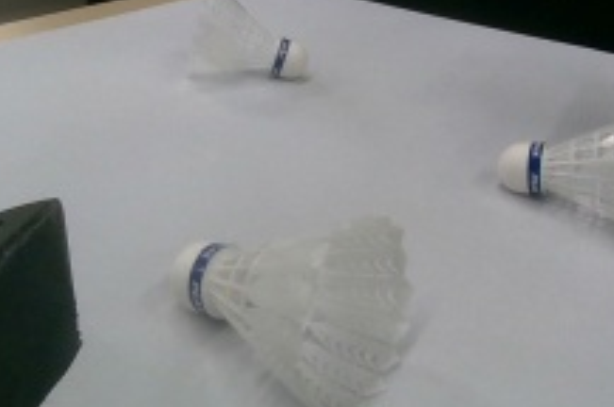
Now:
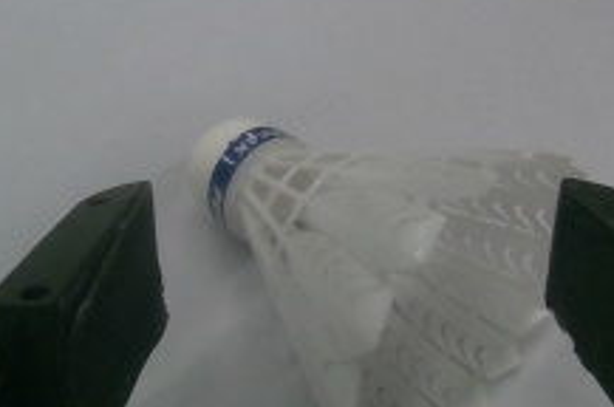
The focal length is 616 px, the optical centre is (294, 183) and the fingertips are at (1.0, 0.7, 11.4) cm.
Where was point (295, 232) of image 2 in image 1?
[246, 309]
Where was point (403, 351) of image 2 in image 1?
[327, 366]
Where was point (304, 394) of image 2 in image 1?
[276, 394]
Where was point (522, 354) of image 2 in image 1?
[400, 355]
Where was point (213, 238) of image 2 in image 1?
[195, 321]
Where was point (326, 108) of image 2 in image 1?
[252, 231]
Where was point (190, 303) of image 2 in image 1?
[182, 361]
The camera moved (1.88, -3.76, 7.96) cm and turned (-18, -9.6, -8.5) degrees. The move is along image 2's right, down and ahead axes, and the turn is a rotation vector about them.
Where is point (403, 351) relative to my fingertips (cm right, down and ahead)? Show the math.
Same point in image 1: (327, 366)
Lens distortion: small
With the camera's turn undone = (327, 366) rotated by (18, 9.6, 8.5) degrees = (416, 180)
Parallax in y = 180 - 351 = -171 px
Pixels from centre = 180 - 183 = -3 px
Depth = (focal length × move down - pixels from centre × move ahead) / parallax = (616 × (-3.76) - (-3) × 7.96) / (-171) = (-2316.16 - (-23.88)) / (-171) = -2292.28 / (-171) = 13.4 cm
Right of the camera = (x - centre x) × depth / focal length = (403 - 294) × 13.4 / 616 = 2.4 cm
Down from the camera = (y - centre y) × depth / focal length = (351 - 183) × 13.4 / 616 = 3.7 cm
Offset = (right, down, depth) - fingertips = (2.4, 3.7, 13.4) - (1.0, 0.7, 11.4) = (1.4, 3.0, 2.0) cm
Would the fingertips close on that exact spot? no
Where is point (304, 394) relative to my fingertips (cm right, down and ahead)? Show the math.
Same point in image 1: (276, 394)
Lens distortion: small
With the camera's turn undone = (276, 394) rotated by (18, 9.6, 8.5) degrees = (363, 196)
Parallax in y = 196 - 394 = -198 px
Pixels from centre = 196 - 183 = 13 px
Depth = (focal length × move down - pixels from centre × move ahead) / parallax = (616 × (-3.76) - 13 × 7.96) / (-198) = (-2316.16 - 103.48) / (-198) = -2419.64 / (-198) = 12.2 cm
Right of the camera = (x - centre x) × depth / focal length = (304 - 294) × 12.2 / 616 = 0.2 cm
Down from the camera = (y - centre y) × depth / focal length = (394 - 183) × 12.2 / 616 = 4.2 cm
Offset = (right, down, depth) - fingertips = (0.2, 4.2, 12.2) - (1.0, 0.7, 11.4) = (-0.8, 3.5, 0.8) cm
Would the fingertips close on that exact spot? no
